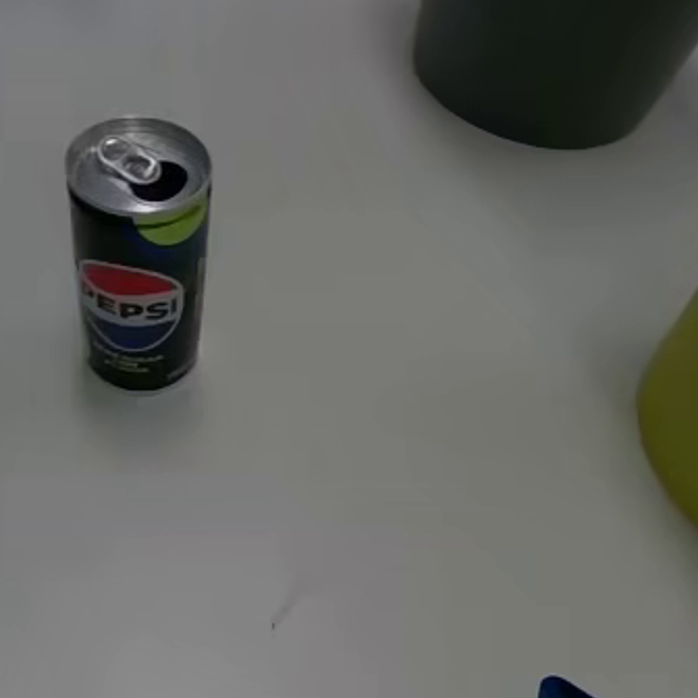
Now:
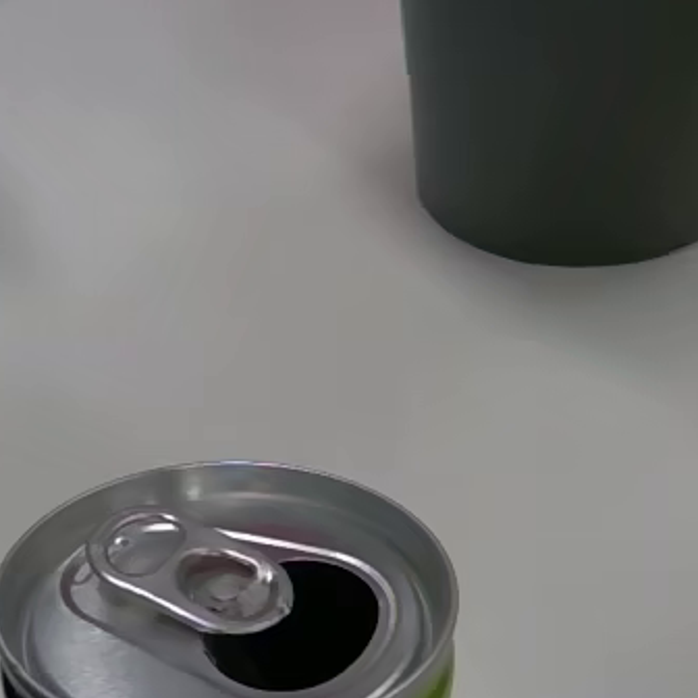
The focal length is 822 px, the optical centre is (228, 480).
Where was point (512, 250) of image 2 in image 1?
[464, 111]
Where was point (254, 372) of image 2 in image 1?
[245, 134]
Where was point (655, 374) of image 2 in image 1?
[523, 226]
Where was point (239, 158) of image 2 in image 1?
out of view
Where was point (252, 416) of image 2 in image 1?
[234, 163]
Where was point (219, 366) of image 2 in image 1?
[220, 122]
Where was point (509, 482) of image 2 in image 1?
[395, 259]
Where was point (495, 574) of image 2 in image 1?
[362, 307]
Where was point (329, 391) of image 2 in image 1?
[294, 164]
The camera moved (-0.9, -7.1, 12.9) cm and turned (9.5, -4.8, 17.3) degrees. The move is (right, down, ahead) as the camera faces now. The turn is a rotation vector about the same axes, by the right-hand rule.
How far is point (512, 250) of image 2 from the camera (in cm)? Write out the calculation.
Same point in image 1: (464, 111)
Lens distortion: small
Corrected for the turn = (464, 111) rotated by (-9.5, 4.8, -17.3) degrees = (425, 197)
Disparity in x = 425 - 512 = -87 px
Pixels from centre = 425 - 228 = 197 px
Depth = (focal length * move right - pixels from centre * move ahead) / disparity = (822 * (-0.9) - 197 * 12.9) / (-87) = (-739.8 - 2541.3) / (-87) = -3281.1 / (-87) = 37.7 cm
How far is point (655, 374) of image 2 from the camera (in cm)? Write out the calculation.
Same point in image 1: (523, 226)
Lens distortion: small
Corrected for the turn = (523, 226) rotated by (-9.5, 4.8, -17.3) degrees = (518, 278)
Disparity in x = 518 - 655 = -137 px
Pixels from centre = 518 - 228 = 290 px
Depth = (focal length * move right - pixels from centre * move ahead) / disparity = (822 * (-0.9) - 290 * 12.9) / (-137) = (-739.8 - 3741) / (-137) = -4480.8 / (-137) = 32.7 cm
